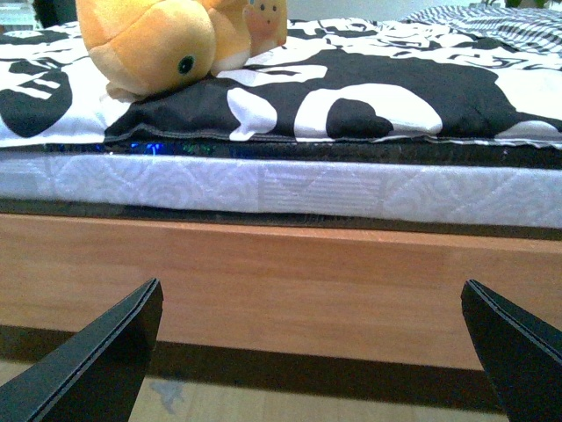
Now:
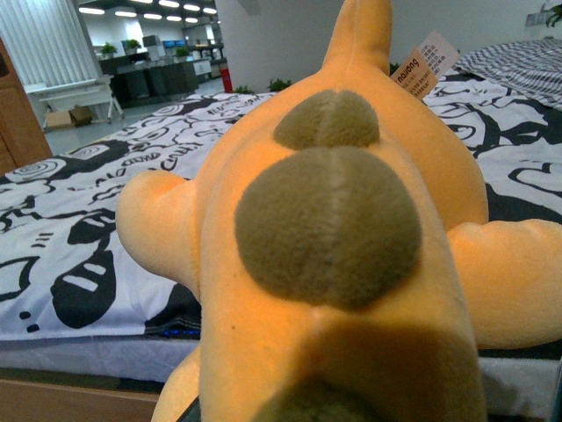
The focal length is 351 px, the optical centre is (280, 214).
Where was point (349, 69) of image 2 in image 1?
out of view
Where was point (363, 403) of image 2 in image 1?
moved
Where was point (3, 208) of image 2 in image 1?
out of view
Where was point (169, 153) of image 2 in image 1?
hidden
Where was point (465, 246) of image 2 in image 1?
out of view
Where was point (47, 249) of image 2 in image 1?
out of view
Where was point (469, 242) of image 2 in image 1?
out of view
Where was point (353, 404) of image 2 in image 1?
moved
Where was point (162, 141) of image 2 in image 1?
hidden
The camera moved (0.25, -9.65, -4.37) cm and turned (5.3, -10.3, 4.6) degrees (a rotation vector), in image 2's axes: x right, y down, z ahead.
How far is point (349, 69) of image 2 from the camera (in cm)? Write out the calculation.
Match in image 1: out of view, so can't triangulate
Depth by eye ≈ 15.5 cm
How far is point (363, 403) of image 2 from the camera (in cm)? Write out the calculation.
Match in image 1: it moved, so can't triangulate
Depth by eye ≈ 8.3 cm
